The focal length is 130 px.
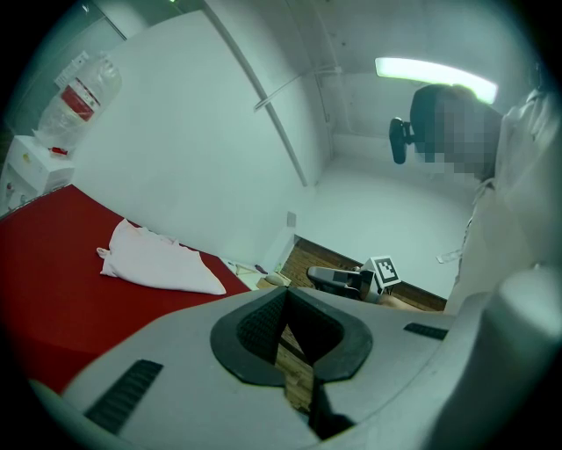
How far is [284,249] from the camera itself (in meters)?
1.79

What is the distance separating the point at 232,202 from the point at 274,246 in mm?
929

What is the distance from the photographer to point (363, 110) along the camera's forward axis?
1.29 m

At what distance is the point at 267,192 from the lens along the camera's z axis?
1.39 metres

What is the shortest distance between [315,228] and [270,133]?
4.140 ft

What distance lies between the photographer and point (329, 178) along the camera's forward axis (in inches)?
79.53

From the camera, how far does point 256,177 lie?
3.989 feet

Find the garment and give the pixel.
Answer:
(158, 264)

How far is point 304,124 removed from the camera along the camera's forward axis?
4.469 ft

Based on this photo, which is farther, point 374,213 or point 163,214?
point 374,213

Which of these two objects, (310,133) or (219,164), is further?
(310,133)

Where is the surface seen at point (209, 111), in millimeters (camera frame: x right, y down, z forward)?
(-501, -756, 673)

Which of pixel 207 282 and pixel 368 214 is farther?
pixel 368 214

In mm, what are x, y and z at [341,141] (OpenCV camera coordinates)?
(975, -1360, 1937)

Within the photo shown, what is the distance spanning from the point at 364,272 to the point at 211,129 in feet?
3.66

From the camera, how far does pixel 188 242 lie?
0.88m

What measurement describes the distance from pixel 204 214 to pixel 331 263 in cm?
152.2

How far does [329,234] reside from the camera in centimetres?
164.7
